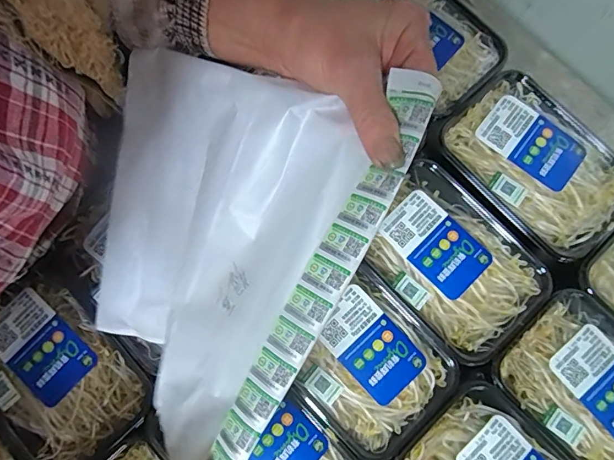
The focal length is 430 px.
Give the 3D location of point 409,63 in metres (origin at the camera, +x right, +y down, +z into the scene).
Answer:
(0.055, -0.089, 0.239)

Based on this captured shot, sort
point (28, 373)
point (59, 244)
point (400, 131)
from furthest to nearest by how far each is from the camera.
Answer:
point (59, 244), point (28, 373), point (400, 131)

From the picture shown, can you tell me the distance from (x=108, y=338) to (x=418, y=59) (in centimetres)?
34.7

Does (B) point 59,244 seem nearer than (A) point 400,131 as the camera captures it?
No

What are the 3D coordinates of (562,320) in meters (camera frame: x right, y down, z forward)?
(0.243, 0.087, 0.418)

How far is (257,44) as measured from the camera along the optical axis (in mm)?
281

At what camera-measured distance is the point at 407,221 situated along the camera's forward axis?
42.7 cm

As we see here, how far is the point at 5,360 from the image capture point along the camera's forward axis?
0.377 metres

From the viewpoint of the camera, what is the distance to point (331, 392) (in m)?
0.386

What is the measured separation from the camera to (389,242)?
42.4 centimetres

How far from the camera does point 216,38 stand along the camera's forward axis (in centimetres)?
29.6

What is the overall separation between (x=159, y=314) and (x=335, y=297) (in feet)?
0.690

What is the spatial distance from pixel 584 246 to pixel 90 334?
1.587 feet

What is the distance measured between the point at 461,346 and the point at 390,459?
12.2cm

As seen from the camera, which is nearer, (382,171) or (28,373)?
(382,171)

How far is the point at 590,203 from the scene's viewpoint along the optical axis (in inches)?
17.47

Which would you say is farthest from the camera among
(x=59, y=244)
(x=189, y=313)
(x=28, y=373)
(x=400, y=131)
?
(x=59, y=244)

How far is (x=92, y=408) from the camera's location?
37.7 cm

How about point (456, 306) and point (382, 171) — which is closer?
point (382, 171)

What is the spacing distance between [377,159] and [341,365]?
0.723 ft

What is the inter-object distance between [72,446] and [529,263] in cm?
46.1

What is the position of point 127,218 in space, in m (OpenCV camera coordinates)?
(-0.151, -0.009, 0.360)

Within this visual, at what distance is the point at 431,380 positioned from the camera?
1.306ft
